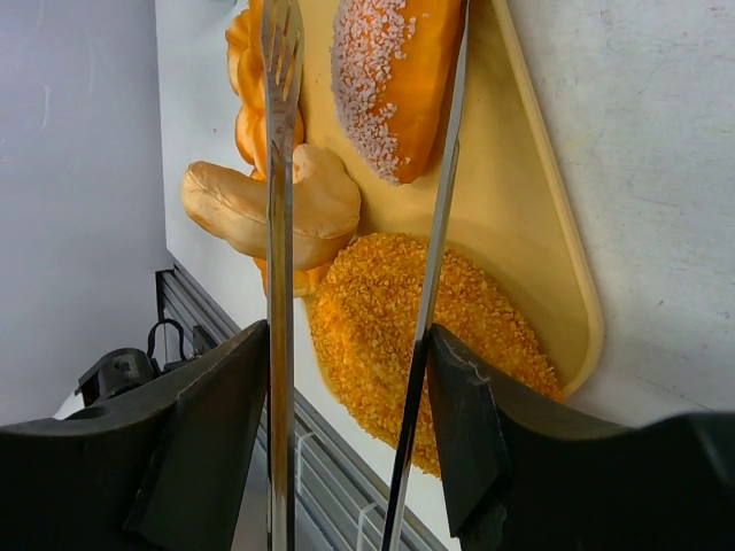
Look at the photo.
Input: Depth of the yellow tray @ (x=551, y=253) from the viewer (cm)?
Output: 18.5 cm
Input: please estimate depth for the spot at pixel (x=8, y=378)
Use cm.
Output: 71.2 cm
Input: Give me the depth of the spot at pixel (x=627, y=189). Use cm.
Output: 16.1 cm
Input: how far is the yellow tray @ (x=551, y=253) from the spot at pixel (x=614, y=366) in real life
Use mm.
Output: 50 mm
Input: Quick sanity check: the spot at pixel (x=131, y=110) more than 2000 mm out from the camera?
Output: no
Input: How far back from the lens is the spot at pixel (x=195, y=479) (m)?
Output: 0.085 m
